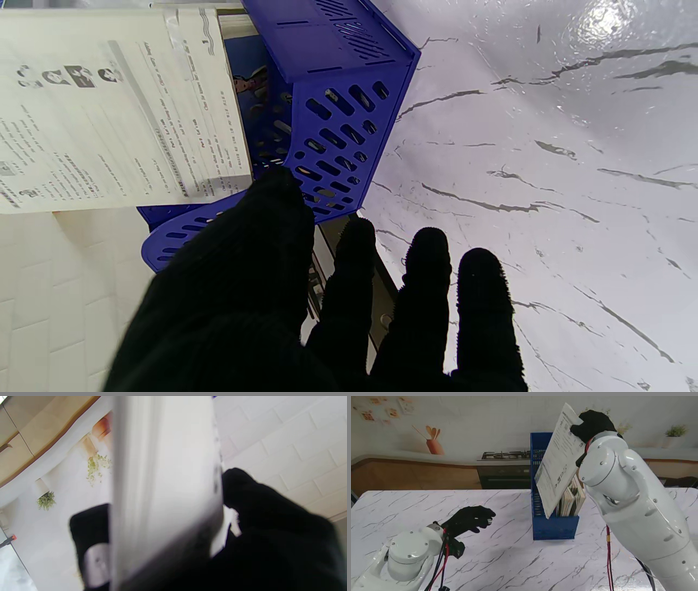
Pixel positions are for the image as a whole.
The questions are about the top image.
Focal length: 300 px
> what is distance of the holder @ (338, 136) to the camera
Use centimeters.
Around 32.5 cm.
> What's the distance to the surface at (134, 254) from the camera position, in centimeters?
Around 57.1 cm.
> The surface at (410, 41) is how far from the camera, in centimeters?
Around 27.4 cm.
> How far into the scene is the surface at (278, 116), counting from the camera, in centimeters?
Around 36.8 cm.
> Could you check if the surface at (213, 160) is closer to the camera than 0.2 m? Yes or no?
No.
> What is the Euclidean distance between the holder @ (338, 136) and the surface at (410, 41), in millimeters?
Around 113 mm.
